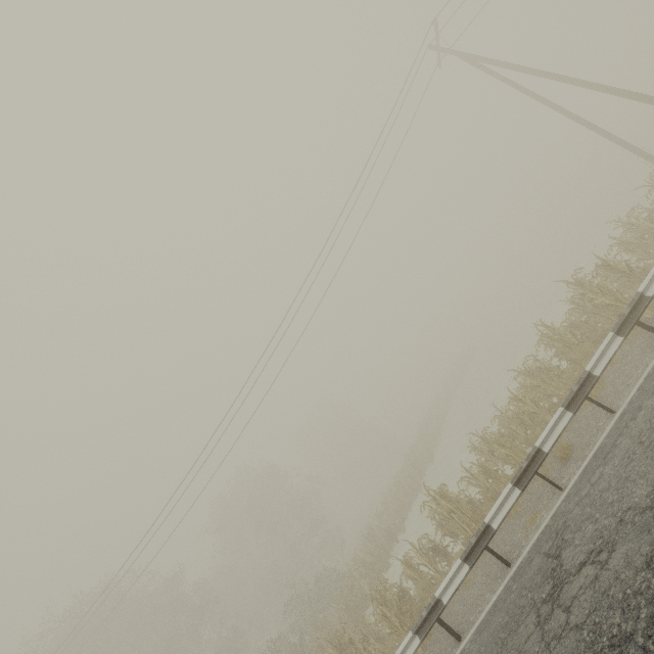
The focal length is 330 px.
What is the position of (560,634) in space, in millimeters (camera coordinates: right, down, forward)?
(3261, 4288, 4566)

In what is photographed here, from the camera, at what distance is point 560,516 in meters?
6.31

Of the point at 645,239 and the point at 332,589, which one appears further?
the point at 332,589

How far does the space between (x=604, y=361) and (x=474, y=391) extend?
1044 inches

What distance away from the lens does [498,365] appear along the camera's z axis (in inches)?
1131

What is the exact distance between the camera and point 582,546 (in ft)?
17.1

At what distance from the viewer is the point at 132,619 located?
27406mm

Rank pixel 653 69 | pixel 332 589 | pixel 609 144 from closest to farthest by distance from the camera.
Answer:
pixel 332 589, pixel 609 144, pixel 653 69

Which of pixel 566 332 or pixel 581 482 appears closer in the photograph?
pixel 581 482

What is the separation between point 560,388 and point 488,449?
11.3 ft

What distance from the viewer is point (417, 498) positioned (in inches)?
946

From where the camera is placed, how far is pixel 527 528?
7.50 meters

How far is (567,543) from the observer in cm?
561

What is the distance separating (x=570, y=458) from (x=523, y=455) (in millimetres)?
2388

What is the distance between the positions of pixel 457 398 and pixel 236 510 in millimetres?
29671

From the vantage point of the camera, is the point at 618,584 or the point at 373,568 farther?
the point at 373,568

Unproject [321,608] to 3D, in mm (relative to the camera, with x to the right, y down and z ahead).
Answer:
(-395, 19761, 22953)

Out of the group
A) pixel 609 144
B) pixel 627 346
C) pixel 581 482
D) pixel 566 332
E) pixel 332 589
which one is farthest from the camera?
pixel 609 144

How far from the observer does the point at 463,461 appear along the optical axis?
2050cm
